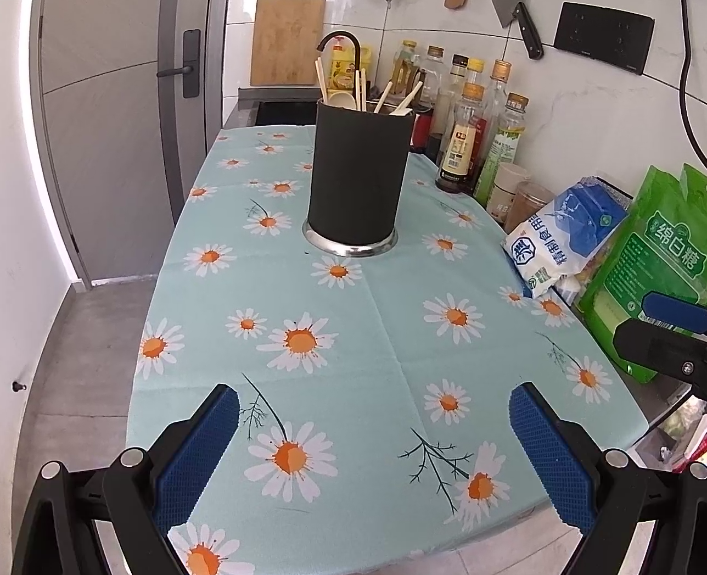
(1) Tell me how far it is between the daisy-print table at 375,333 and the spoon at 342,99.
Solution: 26.5 cm
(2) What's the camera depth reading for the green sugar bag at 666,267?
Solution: 24.1 cm
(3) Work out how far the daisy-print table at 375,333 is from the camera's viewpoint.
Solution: 30.6 cm
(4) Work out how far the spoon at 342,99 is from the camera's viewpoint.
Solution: 35.0 cm
